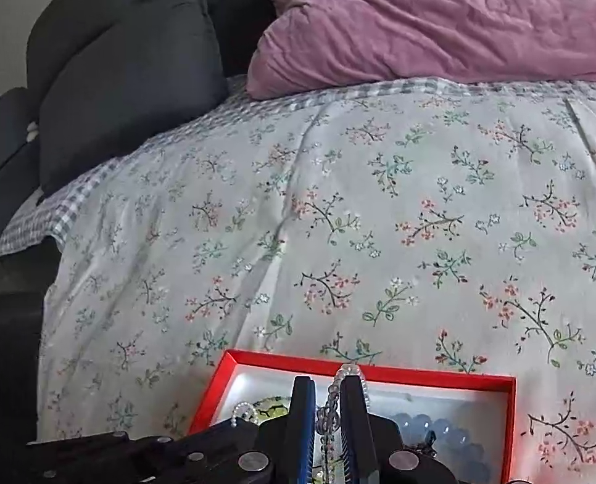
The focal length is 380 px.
Please tell me the depth of pixel column 559, row 268 as seen from the camera. I need it in inches.
Answer: 9.5 inches
Checking: how far is pixel column 406, row 275 from my camera right now? I need it in inches.
Answer: 11.5 inches
Find which of pixel column 581, row 197 and pixel column 305, row 153 lies farther from the camera.
Answer: pixel column 305, row 153
Relative to the camera, is pixel column 337, row 298 farther off than pixel column 556, row 293?
Answer: yes
How far are pixel column 63, row 224 and pixel column 556, row 293 from each other? I need it in inches.
Answer: 34.3 inches
How far from pixel column 559, row 268 is pixel column 581, row 197? I need it in inches.
Answer: 3.4 inches
distance from pixel column 305, row 153 to pixel column 406, row 275? I need it in inches.
Answer: 7.9 inches
What distance separates pixel column 63, row 224 from the camera? I need it in inches.
Answer: 28.7 inches
